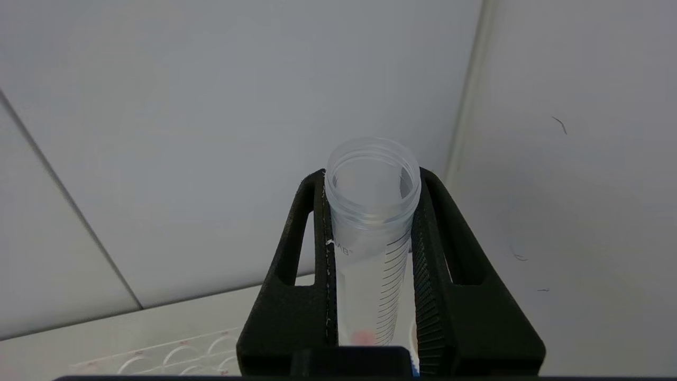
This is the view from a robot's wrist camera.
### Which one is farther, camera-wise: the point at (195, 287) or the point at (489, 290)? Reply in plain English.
My answer is the point at (195, 287).

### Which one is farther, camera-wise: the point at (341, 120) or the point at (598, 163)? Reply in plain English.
My answer is the point at (341, 120).

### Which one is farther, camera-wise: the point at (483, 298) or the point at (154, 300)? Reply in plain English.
My answer is the point at (154, 300).

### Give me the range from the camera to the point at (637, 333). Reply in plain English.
Somewhere near 240 mm.

